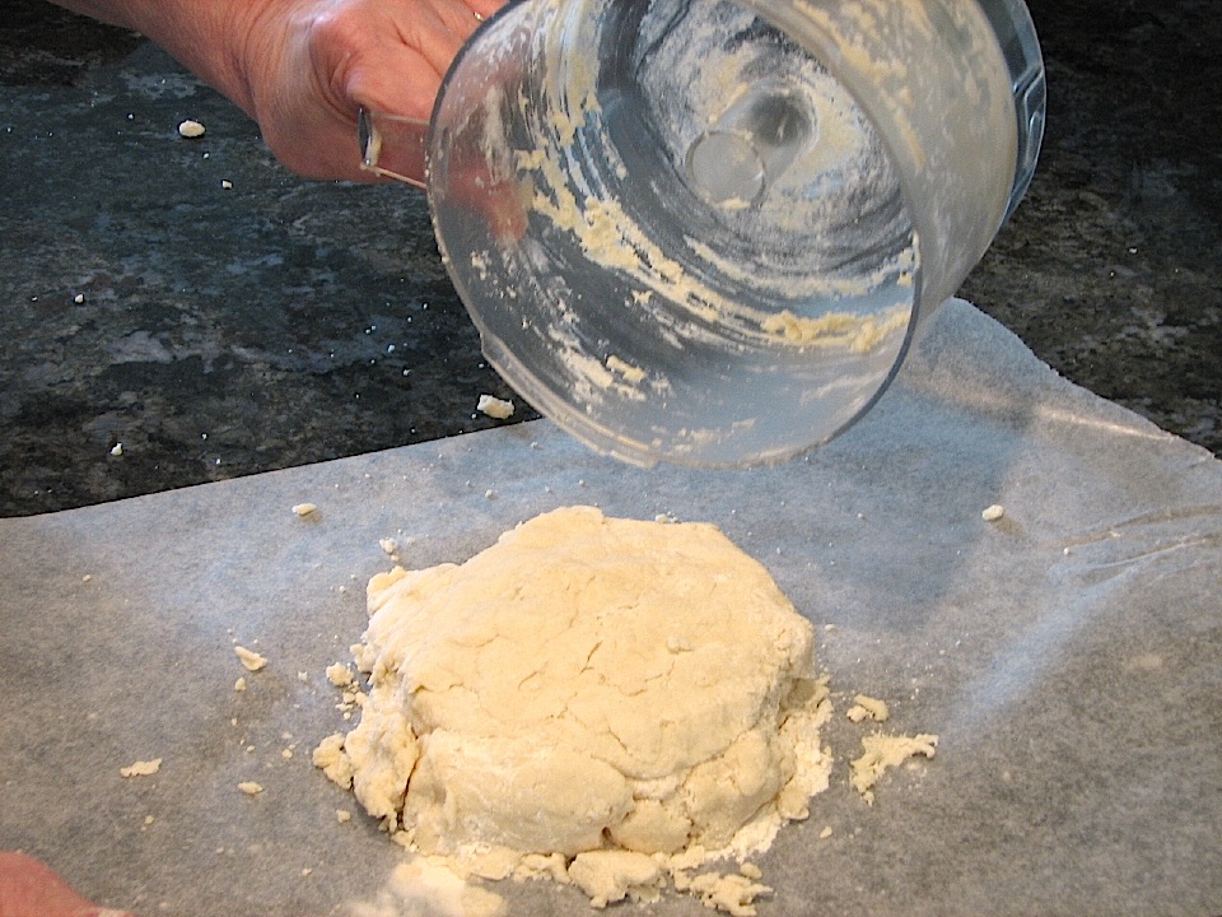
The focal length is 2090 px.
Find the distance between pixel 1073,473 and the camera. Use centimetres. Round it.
Approx. 84 centimetres
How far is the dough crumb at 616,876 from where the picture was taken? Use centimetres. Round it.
Approx. 69 centimetres
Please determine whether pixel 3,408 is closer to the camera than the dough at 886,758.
No
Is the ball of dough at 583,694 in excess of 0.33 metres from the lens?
Yes
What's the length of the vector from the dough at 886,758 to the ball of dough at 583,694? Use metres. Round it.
Approx. 0.11 metres
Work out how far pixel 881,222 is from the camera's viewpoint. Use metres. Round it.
Approx. 0.69 metres
